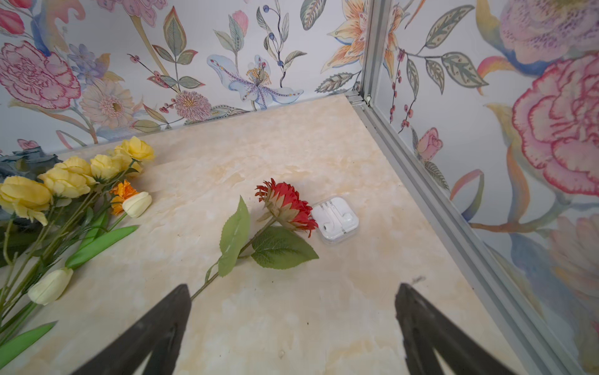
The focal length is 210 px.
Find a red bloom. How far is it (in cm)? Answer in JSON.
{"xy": [290, 210], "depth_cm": 27.4}
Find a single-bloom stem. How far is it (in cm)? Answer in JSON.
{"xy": [271, 222], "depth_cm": 29.6}
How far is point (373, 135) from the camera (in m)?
0.452
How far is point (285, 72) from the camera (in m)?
0.531
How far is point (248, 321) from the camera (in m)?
0.253
